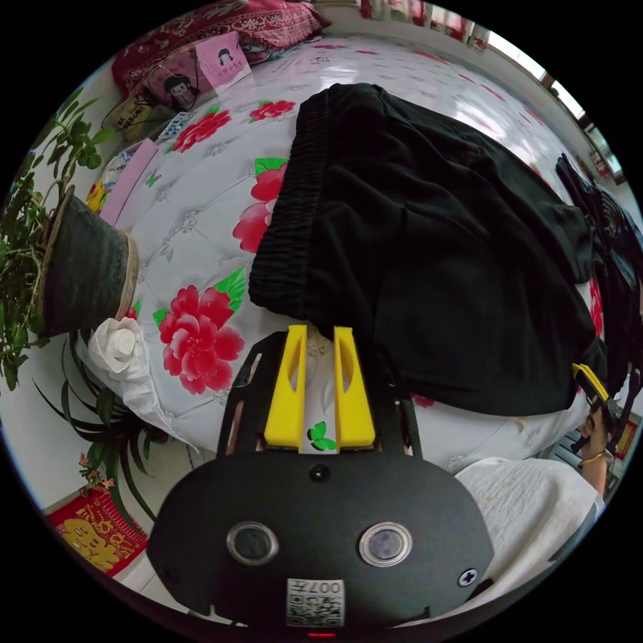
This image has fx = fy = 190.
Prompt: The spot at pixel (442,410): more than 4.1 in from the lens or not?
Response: Yes

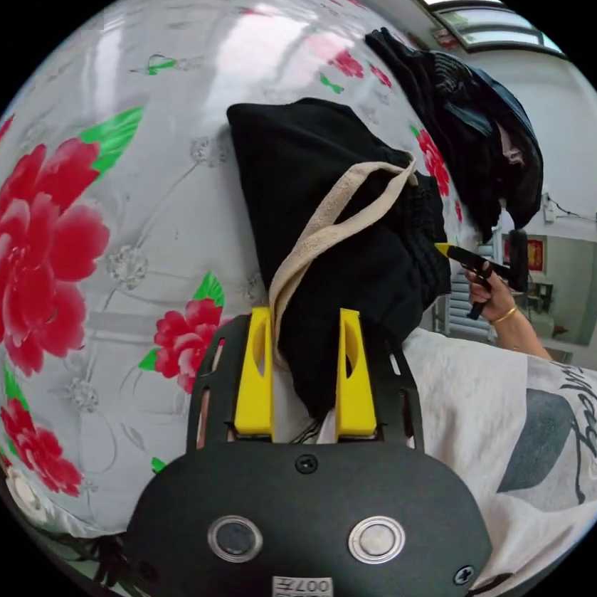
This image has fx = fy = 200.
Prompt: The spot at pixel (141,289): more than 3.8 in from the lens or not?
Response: Yes

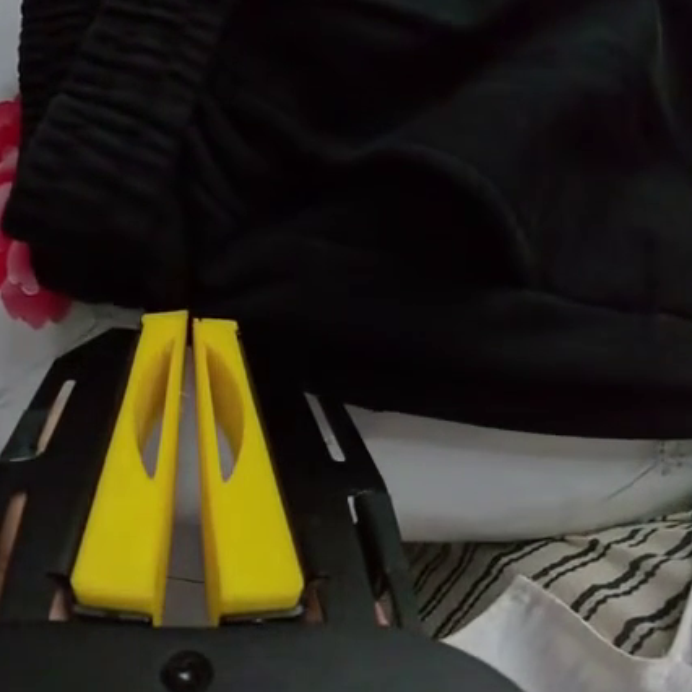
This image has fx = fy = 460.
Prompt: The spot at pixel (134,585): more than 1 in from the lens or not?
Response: Yes

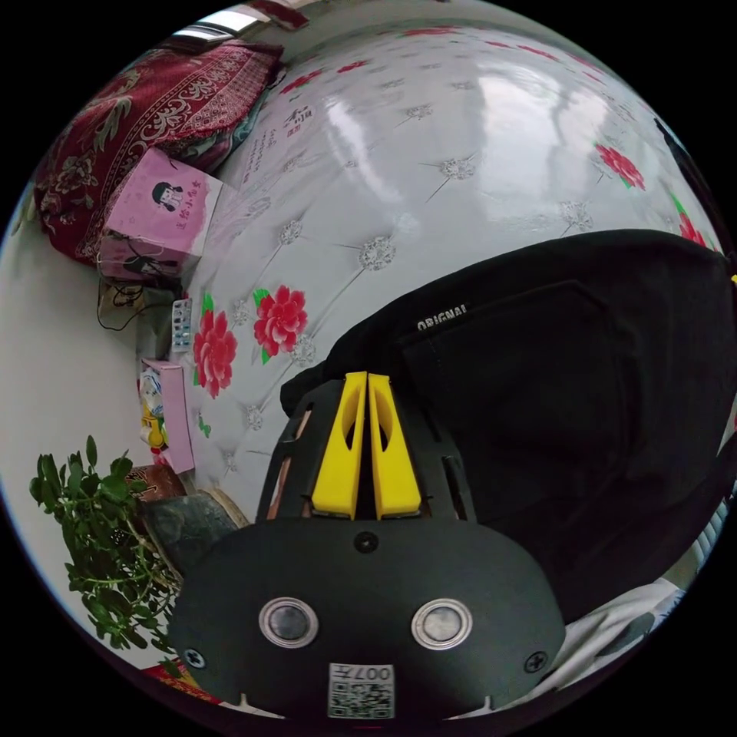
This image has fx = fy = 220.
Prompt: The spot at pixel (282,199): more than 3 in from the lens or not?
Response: Yes

